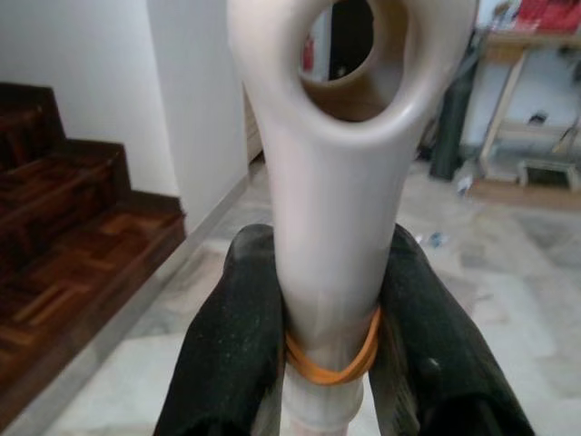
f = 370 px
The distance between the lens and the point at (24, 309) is 0.857 metres.
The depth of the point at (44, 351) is 0.792 metres.
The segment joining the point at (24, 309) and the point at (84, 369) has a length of 0.198 metres.
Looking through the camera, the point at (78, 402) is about 0.859 metres away.
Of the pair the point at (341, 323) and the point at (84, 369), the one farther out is the point at (84, 369).
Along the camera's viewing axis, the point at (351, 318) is 0.067 metres out.
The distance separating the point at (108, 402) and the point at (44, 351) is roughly 0.189 metres.
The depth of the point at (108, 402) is 0.858 metres.
